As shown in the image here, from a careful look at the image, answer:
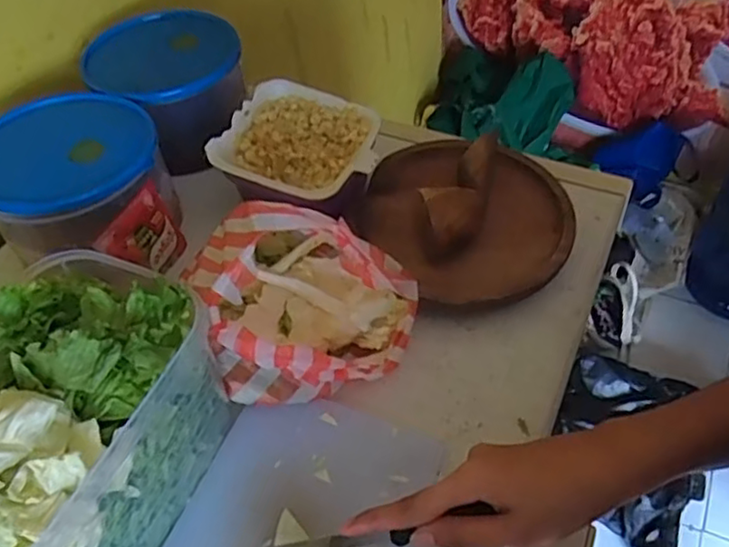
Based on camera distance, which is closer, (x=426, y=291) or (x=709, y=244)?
(x=426, y=291)

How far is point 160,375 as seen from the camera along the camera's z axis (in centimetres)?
35.9

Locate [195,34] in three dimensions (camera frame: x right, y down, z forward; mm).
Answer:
(-165, -233, 641)

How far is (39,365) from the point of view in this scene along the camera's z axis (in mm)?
361

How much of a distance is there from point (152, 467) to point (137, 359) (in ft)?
0.22

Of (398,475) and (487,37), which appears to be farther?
(487,37)

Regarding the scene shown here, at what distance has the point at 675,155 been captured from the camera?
5.622 ft

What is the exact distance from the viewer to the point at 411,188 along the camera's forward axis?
60.4cm

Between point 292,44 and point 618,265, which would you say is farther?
point 618,265

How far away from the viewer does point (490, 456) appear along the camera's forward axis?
378mm

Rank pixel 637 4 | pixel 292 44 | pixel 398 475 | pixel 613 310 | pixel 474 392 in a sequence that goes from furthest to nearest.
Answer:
pixel 613 310
pixel 637 4
pixel 292 44
pixel 474 392
pixel 398 475

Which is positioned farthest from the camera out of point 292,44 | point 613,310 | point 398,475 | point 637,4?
point 613,310

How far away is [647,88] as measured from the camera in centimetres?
163.9

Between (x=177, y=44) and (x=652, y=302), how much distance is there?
1465 millimetres

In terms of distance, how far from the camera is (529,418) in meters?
0.46

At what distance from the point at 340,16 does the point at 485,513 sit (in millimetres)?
1145

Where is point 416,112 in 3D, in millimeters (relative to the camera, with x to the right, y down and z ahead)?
(131, -407, 1644)

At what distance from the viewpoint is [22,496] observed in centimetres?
31.5

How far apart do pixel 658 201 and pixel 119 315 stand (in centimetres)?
171.4

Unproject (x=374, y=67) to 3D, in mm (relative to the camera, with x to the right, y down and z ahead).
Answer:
(23, -463, 1462)

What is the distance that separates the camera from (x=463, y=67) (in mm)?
1657

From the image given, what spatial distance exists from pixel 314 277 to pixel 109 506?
0.21 metres

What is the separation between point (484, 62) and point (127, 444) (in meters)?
1.53
